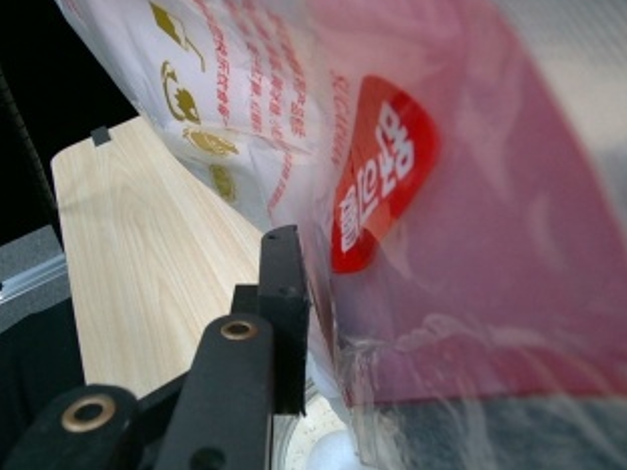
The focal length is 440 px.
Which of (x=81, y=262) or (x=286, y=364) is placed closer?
(x=286, y=364)

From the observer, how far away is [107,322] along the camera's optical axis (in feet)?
0.996

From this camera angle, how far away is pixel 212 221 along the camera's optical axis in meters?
0.364

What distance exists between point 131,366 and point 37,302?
1128mm

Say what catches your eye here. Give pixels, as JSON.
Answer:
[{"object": "snack bag", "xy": [479, 193]}]

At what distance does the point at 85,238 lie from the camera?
379mm

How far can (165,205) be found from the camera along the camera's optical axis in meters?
0.392

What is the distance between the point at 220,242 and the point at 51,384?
0.190m

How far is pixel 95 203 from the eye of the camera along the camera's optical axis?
1.369ft

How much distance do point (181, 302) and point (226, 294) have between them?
3.3cm

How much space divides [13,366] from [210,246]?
21.5 cm

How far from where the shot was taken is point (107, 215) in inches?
15.69

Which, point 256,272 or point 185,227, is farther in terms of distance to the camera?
point 185,227

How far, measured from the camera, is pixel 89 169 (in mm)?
468

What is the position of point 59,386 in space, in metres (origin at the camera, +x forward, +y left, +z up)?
(0.348, 0.212, -0.127)

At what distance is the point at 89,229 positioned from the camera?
0.386 metres

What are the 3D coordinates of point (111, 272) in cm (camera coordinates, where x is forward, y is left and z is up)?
(34.1, 16.3, -3.0)

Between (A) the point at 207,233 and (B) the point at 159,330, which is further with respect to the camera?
(A) the point at 207,233
